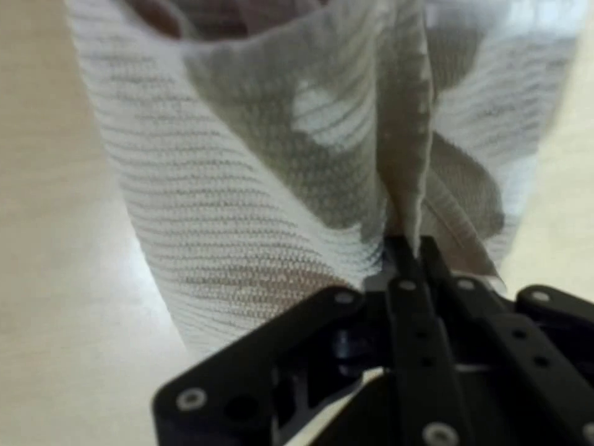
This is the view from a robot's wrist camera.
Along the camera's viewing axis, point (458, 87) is eighteen centimetres out.
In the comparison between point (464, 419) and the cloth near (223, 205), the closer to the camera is point (464, 419).
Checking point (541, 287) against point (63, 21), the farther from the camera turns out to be point (63, 21).
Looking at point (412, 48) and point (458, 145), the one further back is point (458, 145).
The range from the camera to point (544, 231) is twenty-five centimetres.
